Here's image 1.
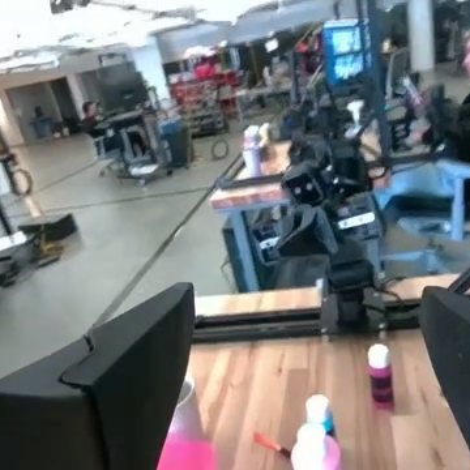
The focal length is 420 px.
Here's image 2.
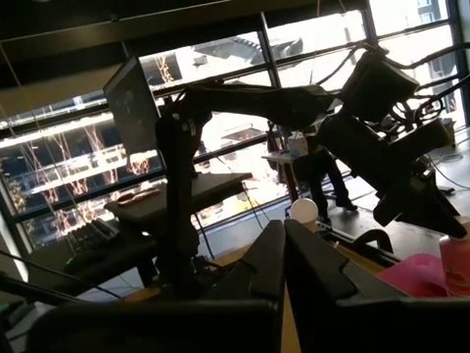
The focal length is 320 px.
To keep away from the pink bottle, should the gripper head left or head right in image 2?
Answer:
left
